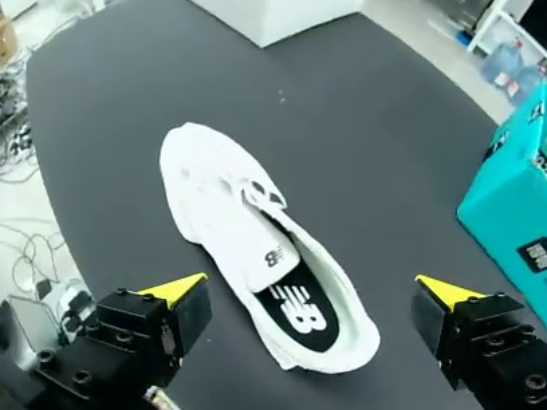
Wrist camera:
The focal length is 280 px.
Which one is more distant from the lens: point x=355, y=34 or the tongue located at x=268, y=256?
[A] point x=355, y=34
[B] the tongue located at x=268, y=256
A

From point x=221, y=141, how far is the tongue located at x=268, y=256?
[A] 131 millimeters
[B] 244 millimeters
A

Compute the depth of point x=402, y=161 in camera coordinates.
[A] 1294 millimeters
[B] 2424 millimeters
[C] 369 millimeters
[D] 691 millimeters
C

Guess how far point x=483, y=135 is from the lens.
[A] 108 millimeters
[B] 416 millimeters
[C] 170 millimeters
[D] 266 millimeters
B

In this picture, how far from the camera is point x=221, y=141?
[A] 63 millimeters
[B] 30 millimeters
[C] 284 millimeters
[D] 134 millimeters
C

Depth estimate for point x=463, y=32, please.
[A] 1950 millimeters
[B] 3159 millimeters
A

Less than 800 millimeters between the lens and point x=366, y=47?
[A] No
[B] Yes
B

